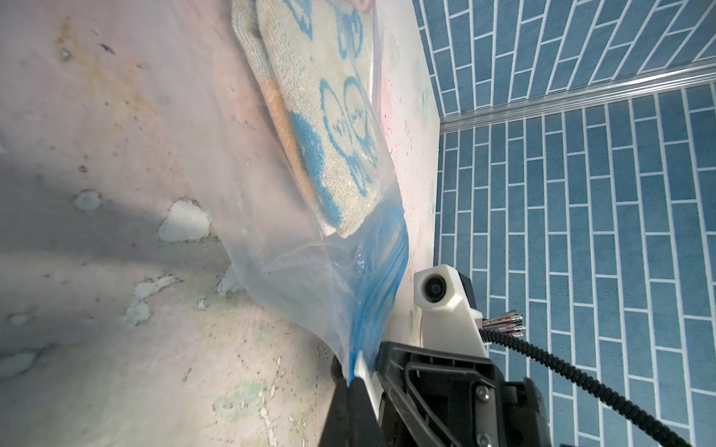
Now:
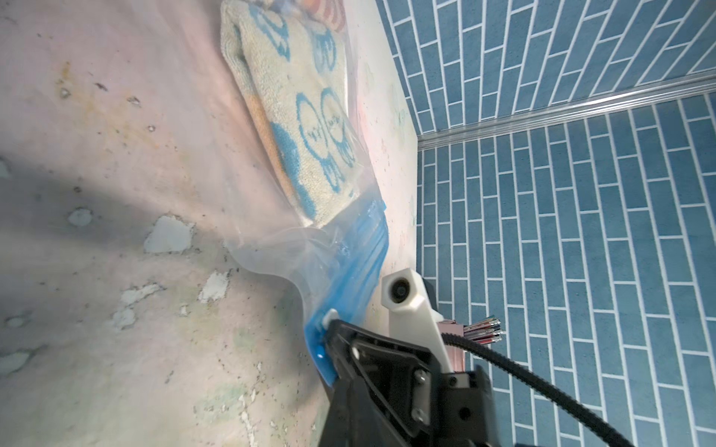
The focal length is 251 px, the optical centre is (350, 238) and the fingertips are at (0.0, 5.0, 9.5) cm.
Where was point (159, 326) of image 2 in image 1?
[176, 321]
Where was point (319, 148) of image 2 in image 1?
[344, 144]
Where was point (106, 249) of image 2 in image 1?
[117, 237]
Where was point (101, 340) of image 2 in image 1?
[115, 337]
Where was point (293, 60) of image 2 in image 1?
[316, 40]
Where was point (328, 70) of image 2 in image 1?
[353, 56]
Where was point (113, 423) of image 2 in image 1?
[129, 424]
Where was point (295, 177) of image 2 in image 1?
[318, 178]
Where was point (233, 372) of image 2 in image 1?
[252, 367]
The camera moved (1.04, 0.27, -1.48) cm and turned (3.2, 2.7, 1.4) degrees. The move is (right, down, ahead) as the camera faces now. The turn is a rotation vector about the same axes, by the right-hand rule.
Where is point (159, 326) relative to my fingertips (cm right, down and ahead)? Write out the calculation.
Match in image 1: (176, 321)
Lens distortion: small
With the camera's turn undone = (176, 321) rotated by (-3.2, -2.7, -1.4) degrees = (156, 345)
Disparity in y = 345 - 326 = 19 px
Pixels from centre = 345 - 238 = 107 px
Depth = (focal length × move down - pixels from centre × move ahead) / disparity = (251 × 0.27 - 107 × (-1.48)) / 19 = (67.77 - (-158.36)) / 19 = 226.13 / 19 = 11.9 cm
Right of the camera ≈ -9.0 cm
Down from the camera ≈ 3.9 cm
Offset = (right, down, depth) - fingertips = (-9.0, 3.9, 11.9) - (0.0, 5.0, 9.5) = (-9.0, -1.1, 2.4) cm
Between the fingers? no
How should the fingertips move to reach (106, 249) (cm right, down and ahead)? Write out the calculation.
Match in image 1: (117, 237)
Lens distortion: small
With the camera's turn undone = (117, 237) rotated by (-3.2, -2.7, -1.4) degrees = (94, 257)
Disparity in x = 94 - 106 = -12 px
Pixels from centre = 94 - 350 = -256 px
Depth = (focal length × move right - pixels from centre × move ahead) / disparity = (251 × 1.04 - (-256) × (-1.48)) / (-12) = (261.04 - 378.88) / (-12) = -117.84 / (-12) = 9.8 cm
Right of the camera = (x - centre x) × depth / focal length = (106 - 350) × 9.8 / 251 = -9.5 cm
Down from the camera = (y - centre y) × depth / focal length = (249 - 238) × 9.8 / 251 = 0.4 cm
Offset = (right, down, depth) - fingertips = (-9.5, 0.4, 9.8) - (0.0, 5.0, 9.5) = (-9.5, -4.6, 0.3) cm
Between the fingers? no
